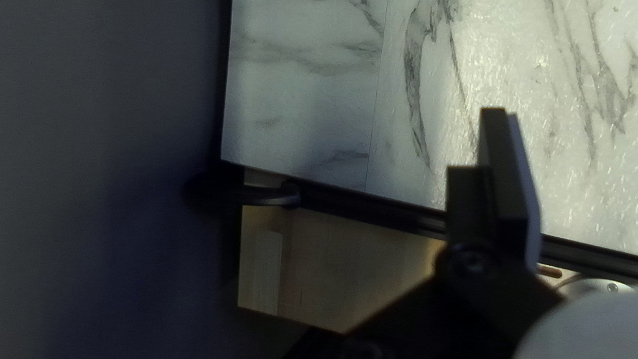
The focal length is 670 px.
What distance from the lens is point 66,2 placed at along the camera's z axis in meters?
0.52

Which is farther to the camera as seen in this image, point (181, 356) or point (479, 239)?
point (181, 356)

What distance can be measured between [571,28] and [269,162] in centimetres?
32.2

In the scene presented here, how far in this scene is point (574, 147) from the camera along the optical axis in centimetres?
56.5

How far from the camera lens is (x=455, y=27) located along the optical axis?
1.895ft

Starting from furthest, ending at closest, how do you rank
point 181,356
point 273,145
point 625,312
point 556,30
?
point 181,356, point 273,145, point 556,30, point 625,312

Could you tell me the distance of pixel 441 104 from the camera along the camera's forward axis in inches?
23.76

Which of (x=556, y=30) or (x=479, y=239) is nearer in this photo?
(x=479, y=239)

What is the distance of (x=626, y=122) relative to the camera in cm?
54.0

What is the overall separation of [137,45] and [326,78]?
0.547 feet

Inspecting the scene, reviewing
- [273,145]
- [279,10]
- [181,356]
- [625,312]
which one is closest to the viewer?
[625,312]

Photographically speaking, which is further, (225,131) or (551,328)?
(225,131)

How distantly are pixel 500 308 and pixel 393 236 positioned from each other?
22.61 inches

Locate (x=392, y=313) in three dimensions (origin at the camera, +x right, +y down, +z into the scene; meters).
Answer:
(0.011, 0.020, 0.101)

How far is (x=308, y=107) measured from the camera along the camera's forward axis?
0.66 m

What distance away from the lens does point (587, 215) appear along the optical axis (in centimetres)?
57.7

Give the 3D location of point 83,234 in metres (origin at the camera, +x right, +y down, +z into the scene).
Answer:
(-0.194, 0.045, 0.606)

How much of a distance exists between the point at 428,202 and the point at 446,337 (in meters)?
0.55

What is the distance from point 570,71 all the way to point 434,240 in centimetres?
20.6

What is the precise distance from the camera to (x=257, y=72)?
0.67 m

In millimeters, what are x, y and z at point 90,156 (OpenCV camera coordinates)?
(-184, -20, 587)

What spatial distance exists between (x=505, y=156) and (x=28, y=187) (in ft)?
1.62

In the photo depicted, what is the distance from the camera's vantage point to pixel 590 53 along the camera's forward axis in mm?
536
